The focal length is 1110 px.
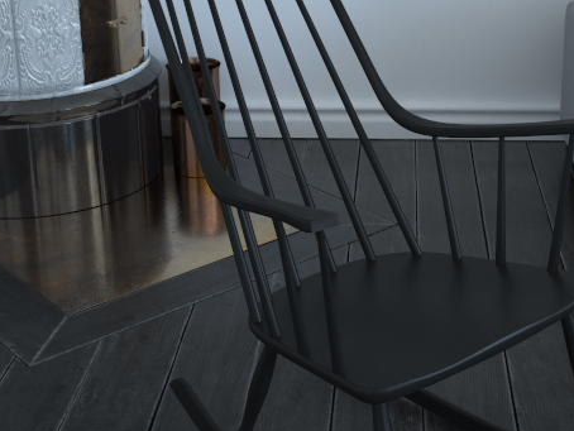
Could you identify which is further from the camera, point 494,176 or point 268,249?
point 494,176

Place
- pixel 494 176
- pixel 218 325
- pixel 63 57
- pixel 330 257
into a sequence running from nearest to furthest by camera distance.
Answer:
pixel 330 257
pixel 218 325
pixel 63 57
pixel 494 176

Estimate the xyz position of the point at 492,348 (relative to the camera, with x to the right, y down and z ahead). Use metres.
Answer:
(0.29, 0.19, 1.65)

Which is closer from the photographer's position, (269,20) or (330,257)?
(330,257)

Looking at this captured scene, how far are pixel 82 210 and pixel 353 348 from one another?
1592mm

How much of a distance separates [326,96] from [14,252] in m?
1.19

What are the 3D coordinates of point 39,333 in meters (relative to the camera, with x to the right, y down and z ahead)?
(-0.55, 0.26, 2.51)

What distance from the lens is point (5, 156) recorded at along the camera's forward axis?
3.01 m

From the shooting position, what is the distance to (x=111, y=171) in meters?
3.14

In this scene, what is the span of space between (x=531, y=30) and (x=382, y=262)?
5.40 ft

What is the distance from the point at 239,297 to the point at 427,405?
0.61m

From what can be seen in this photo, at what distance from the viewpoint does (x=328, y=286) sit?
1.54 metres

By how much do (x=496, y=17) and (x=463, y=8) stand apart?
0.10m

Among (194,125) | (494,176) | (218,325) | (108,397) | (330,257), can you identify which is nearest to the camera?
(194,125)

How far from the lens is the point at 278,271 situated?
277 centimetres

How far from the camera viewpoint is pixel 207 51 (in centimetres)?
356

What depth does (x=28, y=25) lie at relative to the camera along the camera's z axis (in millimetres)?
2896

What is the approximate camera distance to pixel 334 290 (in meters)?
1.94

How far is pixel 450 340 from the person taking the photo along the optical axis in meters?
1.68

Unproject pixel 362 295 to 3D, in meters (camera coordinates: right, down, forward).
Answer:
(0.13, 0.13, 1.90)

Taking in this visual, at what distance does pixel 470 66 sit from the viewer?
3.50 meters

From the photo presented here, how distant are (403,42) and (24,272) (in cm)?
142

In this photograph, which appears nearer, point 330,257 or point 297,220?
point 297,220
